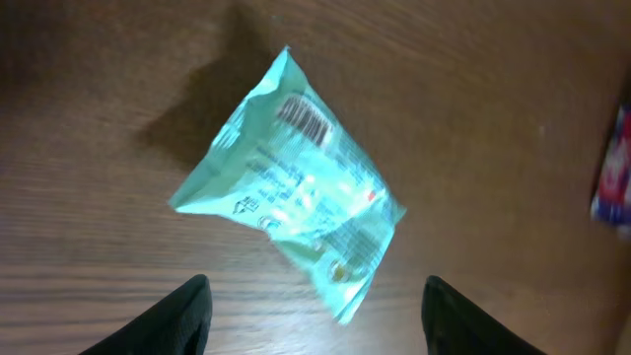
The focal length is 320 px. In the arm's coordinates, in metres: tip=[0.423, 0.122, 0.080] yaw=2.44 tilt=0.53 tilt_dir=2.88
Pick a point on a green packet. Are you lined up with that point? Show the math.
Green packet: at (286, 177)
Going straight down, the gripper lands at: (250, 227)
Error right in the image ≈ 0.015 m
Error up in the image ≈ 0.023 m
Image right, in the arm's axes = (cos(yaw), sin(yaw)) = (cos(2.44), sin(2.44)) = (-0.764, 0.645)
Image up, in the arm's axes = (-sin(yaw), cos(yaw)) = (-0.645, -0.764)
Move = error right * image right + error up * image up = 0.015 * (-0.764, 0.645) + 0.023 * (-0.645, -0.764) = (-0.026, -0.008) m
Goal = tip + move = (0.423, 0.122) + (-0.026, -0.008) = (0.397, 0.114) m
Distance to move = sqrt((-0.026)^2 + (-0.008)^2) = 0.027 m
Lined up (within 0.02 m)? 0.027 >= 0.02, so no
